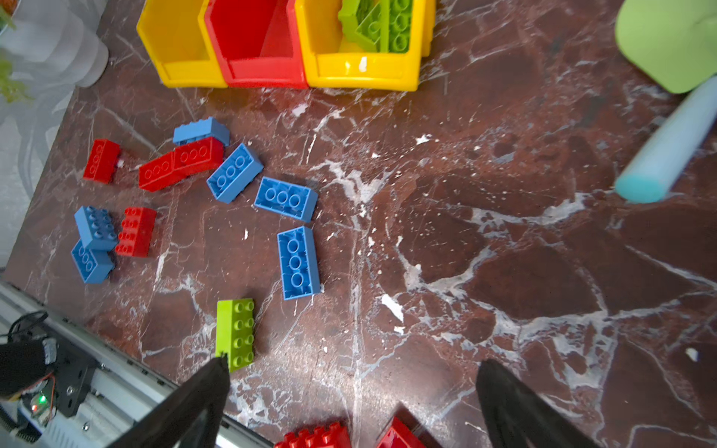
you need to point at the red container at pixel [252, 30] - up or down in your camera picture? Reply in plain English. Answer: To line up on the red container at pixel [252, 30], the camera view shows the gripper should go up.
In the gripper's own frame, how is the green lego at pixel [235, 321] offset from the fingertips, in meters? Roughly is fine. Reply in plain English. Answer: The fingertips will meet the green lego at pixel [235, 321] after a gripper-frame move of 0.11m to the left, 0.11m down and 0.13m forward.
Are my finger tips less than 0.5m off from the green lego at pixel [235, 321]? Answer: Yes
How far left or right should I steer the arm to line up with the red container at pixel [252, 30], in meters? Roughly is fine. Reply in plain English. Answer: Lining my fingers up with the red container at pixel [252, 30] takes a sideways move of 0.12m to the left.
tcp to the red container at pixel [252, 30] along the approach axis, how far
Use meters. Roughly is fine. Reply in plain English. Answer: The approach-axis offset between the TCP and the red container at pixel [252, 30] is 0.35m.
